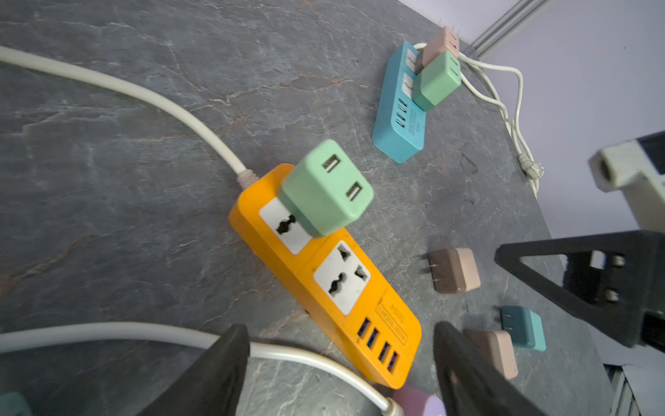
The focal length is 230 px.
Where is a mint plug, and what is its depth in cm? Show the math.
Pixel: (437, 80)
Edges: (425, 67), (448, 95)
Span in the image = sqrt((448 - 425)^2 + (95 - 67)^2) = 36 px
Physical span ≈ 4.1 cm
Depth = focal length * physical span / span in the image = 230 * 4.1 / 36 = 26.2 cm
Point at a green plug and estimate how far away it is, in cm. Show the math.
Pixel: (324, 191)
Edges: (299, 162), (350, 223)
Span in the image = sqrt((350 - 299)^2 + (223 - 162)^2) = 80 px
Physical span ≈ 3.9 cm
Depth = focal length * physical span / span in the image = 230 * 3.9 / 80 = 11.2 cm
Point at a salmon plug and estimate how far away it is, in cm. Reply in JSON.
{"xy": [441, 45], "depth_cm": 26.5}
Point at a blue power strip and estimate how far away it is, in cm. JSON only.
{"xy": [396, 119], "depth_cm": 24.6}
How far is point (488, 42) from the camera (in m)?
0.580
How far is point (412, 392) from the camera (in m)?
0.177
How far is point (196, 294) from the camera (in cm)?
13.8
